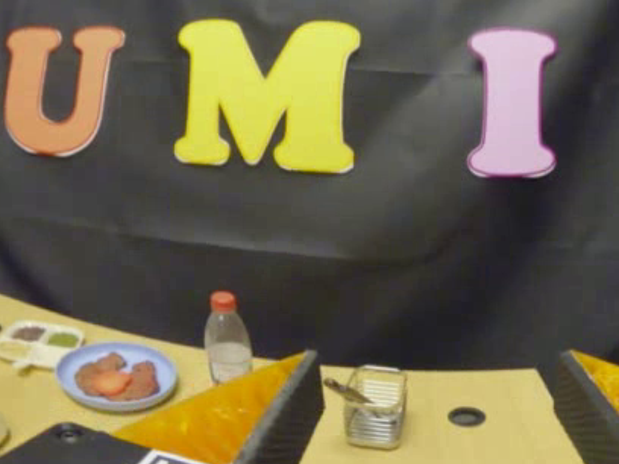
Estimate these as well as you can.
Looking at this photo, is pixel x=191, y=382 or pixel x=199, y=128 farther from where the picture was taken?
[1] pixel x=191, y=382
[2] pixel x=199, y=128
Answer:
[2] pixel x=199, y=128
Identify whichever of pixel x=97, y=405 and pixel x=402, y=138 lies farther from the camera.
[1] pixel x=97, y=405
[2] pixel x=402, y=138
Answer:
[2] pixel x=402, y=138
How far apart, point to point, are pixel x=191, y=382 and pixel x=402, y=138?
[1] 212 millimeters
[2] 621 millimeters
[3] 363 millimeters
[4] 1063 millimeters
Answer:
[2] 621 millimeters
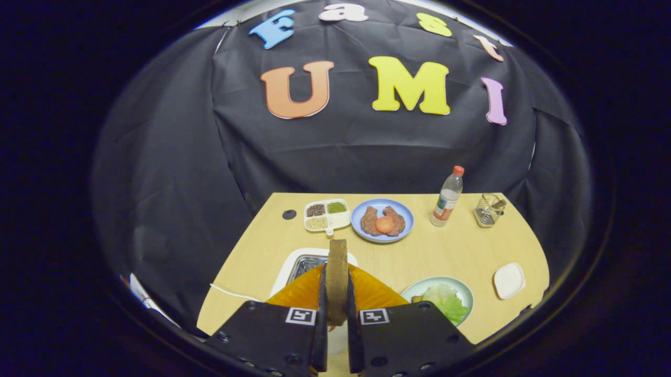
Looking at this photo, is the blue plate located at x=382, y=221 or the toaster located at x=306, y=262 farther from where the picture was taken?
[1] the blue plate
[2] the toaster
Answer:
[1] the blue plate
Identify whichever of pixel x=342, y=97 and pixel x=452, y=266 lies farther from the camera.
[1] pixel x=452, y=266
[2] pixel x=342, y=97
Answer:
[2] pixel x=342, y=97
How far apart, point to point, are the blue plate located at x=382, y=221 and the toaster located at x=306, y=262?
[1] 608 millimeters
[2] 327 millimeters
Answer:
[2] 327 millimeters
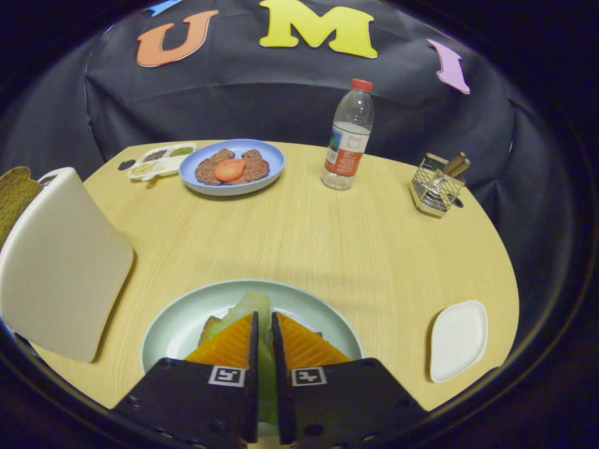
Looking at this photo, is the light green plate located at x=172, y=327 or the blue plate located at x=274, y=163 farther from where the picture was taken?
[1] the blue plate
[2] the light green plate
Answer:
[1] the blue plate
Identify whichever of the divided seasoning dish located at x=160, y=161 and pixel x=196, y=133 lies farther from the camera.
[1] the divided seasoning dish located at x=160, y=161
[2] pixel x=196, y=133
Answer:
[2] pixel x=196, y=133
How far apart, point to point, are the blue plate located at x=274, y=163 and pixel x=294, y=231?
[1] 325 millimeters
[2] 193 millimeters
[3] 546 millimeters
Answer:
[2] 193 millimeters
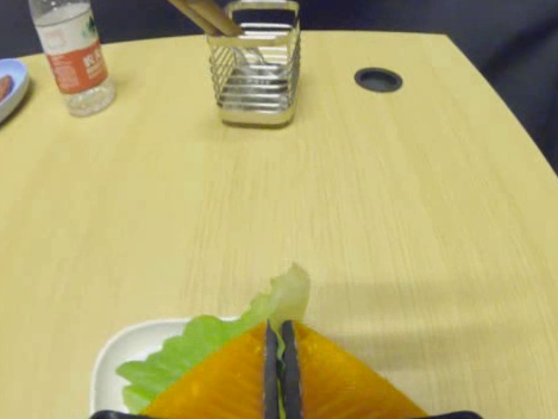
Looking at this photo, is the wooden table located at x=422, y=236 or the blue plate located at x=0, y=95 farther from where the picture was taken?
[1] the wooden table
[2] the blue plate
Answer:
[2] the blue plate
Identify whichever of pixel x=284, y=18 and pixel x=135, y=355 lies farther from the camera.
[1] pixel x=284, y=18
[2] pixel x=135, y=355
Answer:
[1] pixel x=284, y=18
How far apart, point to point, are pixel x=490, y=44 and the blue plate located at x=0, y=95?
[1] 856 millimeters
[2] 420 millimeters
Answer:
[1] 856 millimeters
